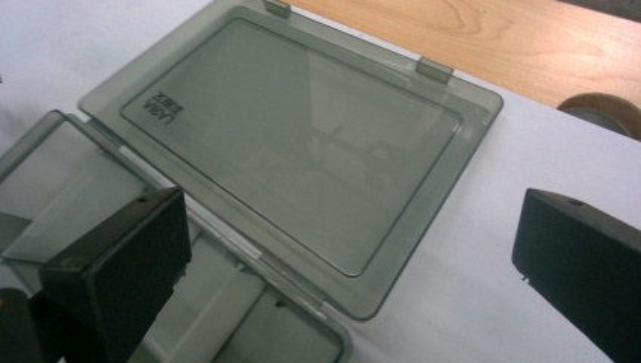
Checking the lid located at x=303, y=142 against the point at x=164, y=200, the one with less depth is the point at x=164, y=200.
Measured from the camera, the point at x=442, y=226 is 16.3 cm away.
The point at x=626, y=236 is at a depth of 6.4 cm.
